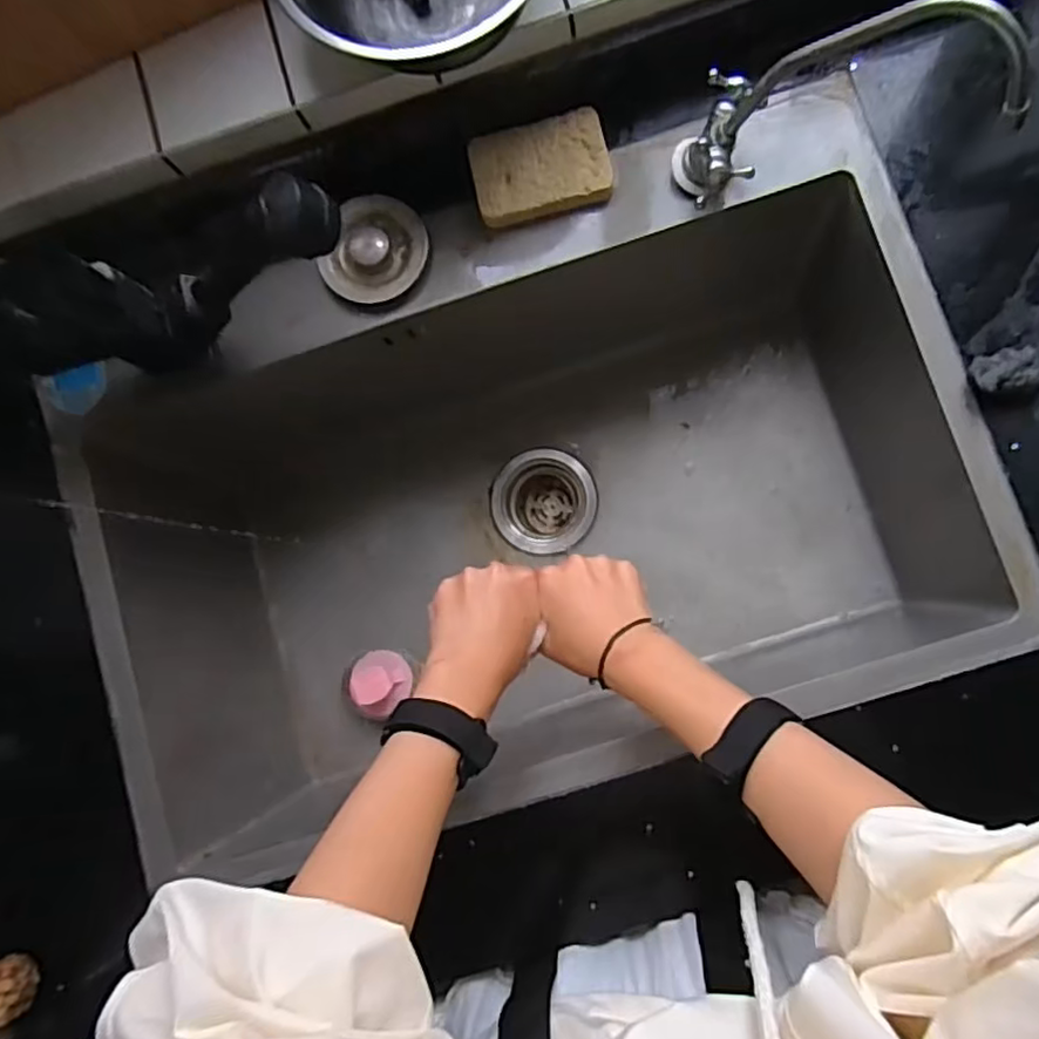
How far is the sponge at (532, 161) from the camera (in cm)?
54.4
